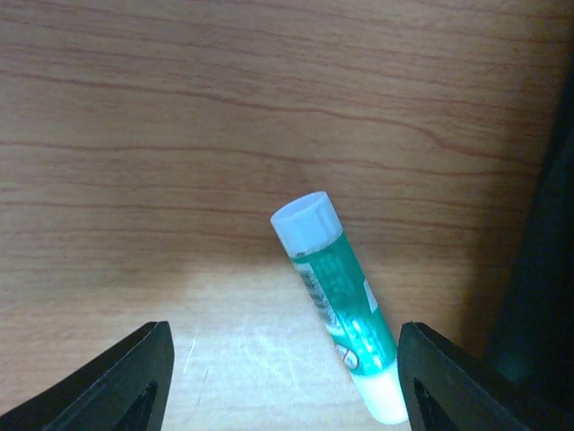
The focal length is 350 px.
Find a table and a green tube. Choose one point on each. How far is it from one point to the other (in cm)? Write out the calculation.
Table: pixel (179, 135), depth ≈ 11.0 cm
Green tube: pixel (336, 293), depth ≈ 10.8 cm
Gap in the image plane ≈ 6.9 cm
Depth gap = 11.0 - 10.8 = 0.2 cm
Total distance = √(gap in the image plane² + depth gap²) = √(6.9² + 0.2²) = 6.9 cm
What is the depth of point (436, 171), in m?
0.126
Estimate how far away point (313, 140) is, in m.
0.117
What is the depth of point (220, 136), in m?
0.112
